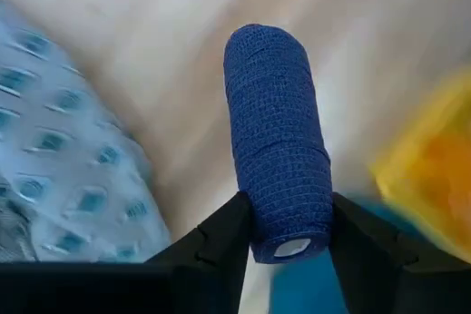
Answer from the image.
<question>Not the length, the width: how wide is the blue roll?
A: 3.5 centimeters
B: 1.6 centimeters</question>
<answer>A</answer>
